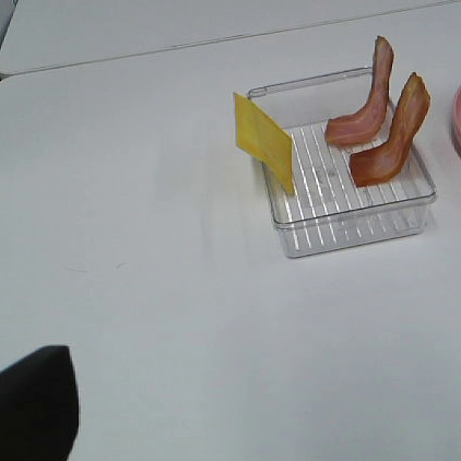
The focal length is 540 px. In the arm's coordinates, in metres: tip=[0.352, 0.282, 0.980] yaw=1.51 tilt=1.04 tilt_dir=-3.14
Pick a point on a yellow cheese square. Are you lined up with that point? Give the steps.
Yellow cheese square: pixel (264, 139)
Spot straight below the gripper: below the picture
Error right in the picture ≈ -0.043 m
Error up in the picture ≈ 0.323 m
Picture right, in the arm's axes = (cos(yaw), sin(yaw)) = (cos(1.51), sin(1.51)) = (0.061, 0.998)
Picture up, in the arm's axes = (-sin(yaw), cos(yaw)) = (-0.998, 0.061)
Move = error right × picture right + error up × picture up = -0.043 × (0.061, 0.998) + 0.323 × (-0.998, 0.061) = (-0.325, -0.023) m
New position = tip + move = (0.352, 0.282) + (-0.325, -0.023) = (0.027, 0.259) m
Length of the move = √((-0.325)² + (-0.023)²) = 0.326 m
Lined up (within 0.02 m)? 0.326 ≥ 0.02, so no
